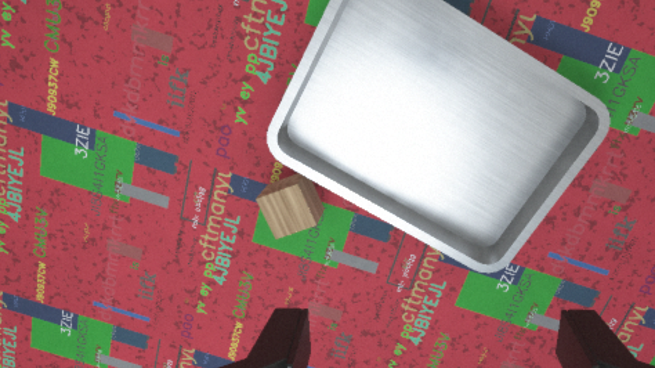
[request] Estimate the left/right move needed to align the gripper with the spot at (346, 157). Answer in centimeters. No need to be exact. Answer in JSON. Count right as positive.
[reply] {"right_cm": -5}
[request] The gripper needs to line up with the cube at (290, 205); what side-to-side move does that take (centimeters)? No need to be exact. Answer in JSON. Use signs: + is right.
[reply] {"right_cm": -9}
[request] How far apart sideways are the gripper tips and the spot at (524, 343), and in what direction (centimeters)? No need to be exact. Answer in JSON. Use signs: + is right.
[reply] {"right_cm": 11}
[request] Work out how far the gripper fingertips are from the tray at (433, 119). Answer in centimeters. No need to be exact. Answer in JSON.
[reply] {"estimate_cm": 31}
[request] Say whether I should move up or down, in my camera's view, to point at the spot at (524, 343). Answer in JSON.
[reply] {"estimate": "down"}
